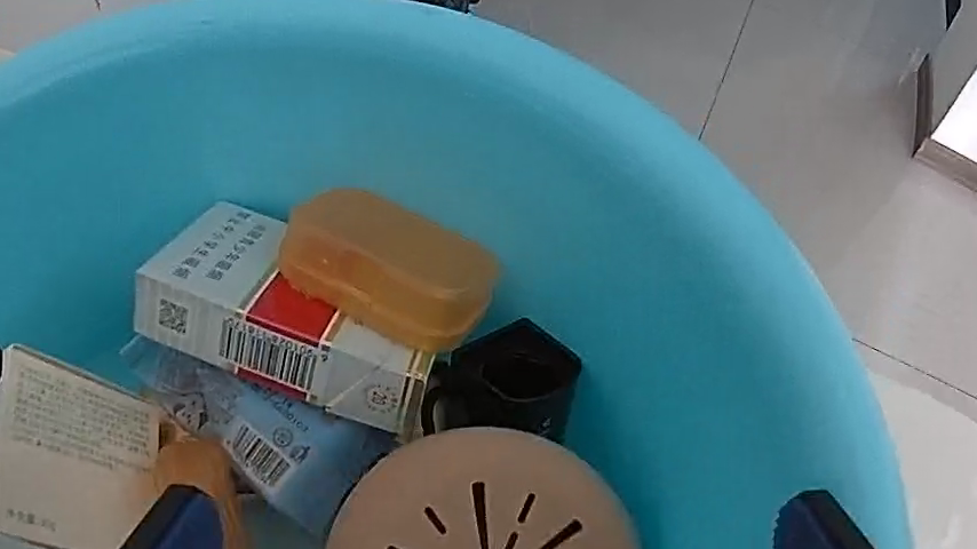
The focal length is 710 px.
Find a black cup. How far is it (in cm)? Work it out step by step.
Pixel: (515, 382)
Opposite edges: (433, 373), (576, 382)
Apparent size = √((576 − 433)² + (382 − 373)²) = 143 px
Real size ≈ 4.0 cm
Distance = focal length × real size / apparent size = 710 × 4.0 / 143 = 19.9 cm
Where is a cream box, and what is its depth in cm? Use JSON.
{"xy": [40, 479], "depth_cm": 15.6}
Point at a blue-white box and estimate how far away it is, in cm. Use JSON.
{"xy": [257, 319], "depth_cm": 17.9}
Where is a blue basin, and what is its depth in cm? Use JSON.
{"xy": [727, 239], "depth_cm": 15.0}
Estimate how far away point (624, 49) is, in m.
1.389
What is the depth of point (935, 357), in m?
1.049
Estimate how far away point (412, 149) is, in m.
0.196
